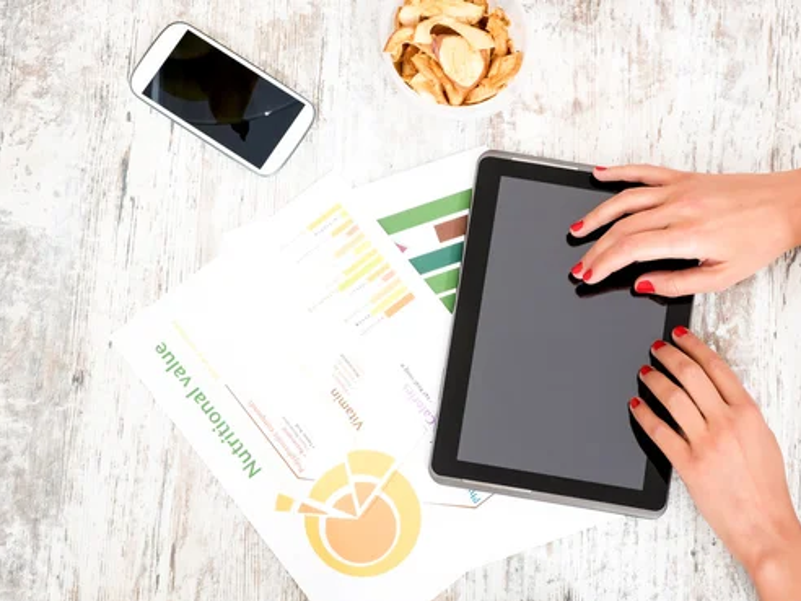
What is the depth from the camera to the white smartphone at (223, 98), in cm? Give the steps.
Edges: (146, 50), (298, 147)
Physical span across the view ≈ 16.4 cm
Span in pixels = √((298 - 146)² + (147 - 50)²) = 180 px
Focal length ≈ 770 px
Depth = focal length · physical span / span in pixels = 770 · 16.4 / 180 = 70.2 cm
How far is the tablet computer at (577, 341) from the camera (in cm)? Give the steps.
Edges: (591, 166), (539, 499)
Physical span across the view ≈ 29.0 cm
Span in pixels = √((591 - 539)² + (499 - 166)²) = 337 px
Depth = focal length · physical span / span in pixels = 770 · 29.0 / 337 = 66.3 cm
